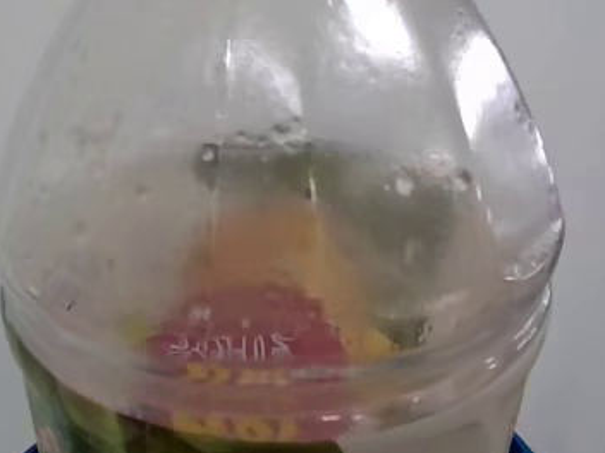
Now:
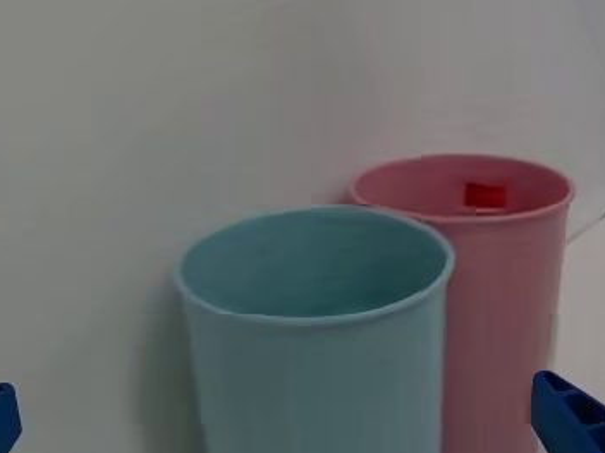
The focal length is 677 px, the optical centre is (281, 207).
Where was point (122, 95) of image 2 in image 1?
out of view
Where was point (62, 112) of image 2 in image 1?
out of view
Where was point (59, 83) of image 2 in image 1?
out of view
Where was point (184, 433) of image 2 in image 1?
out of view
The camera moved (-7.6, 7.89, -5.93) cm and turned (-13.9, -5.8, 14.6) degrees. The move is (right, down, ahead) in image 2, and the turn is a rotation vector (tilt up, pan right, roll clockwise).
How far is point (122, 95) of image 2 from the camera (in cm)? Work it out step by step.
In image 1: out of view, so can't triangulate
Depth by eye ≈ 40.1 cm
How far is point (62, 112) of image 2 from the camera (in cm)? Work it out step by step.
In image 1: out of view, so can't triangulate
Depth by eye ≈ 37.8 cm
